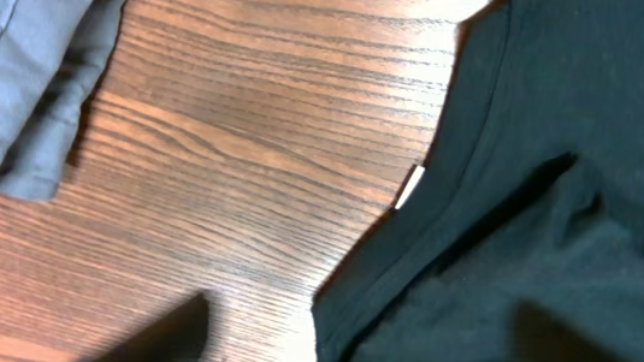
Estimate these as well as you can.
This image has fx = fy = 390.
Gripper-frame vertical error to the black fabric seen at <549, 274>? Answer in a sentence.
You'd move 7.7 centimeters down.

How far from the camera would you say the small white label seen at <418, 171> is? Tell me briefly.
Roughly 20.4 centimeters from the viewpoint.

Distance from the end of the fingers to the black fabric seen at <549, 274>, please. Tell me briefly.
Around 16.5 centimeters, I'd say.

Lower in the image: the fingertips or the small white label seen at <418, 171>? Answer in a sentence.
In the image, the fingertips appear lower than the small white label seen at <418, 171>.

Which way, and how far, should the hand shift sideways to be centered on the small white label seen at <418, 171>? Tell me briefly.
Should be 2.8 centimeters to the right.

